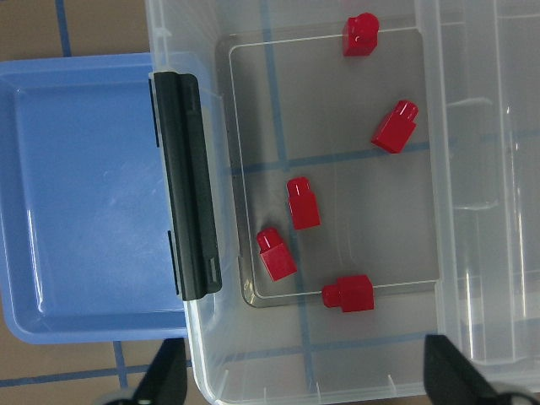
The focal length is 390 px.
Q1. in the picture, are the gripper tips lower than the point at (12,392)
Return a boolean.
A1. False.

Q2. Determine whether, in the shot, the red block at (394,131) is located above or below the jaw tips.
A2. Above.

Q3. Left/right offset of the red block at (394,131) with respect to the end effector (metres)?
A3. Right 0.119m.

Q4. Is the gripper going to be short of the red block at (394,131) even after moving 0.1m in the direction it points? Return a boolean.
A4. True

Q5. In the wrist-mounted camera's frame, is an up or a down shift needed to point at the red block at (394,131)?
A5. Up.

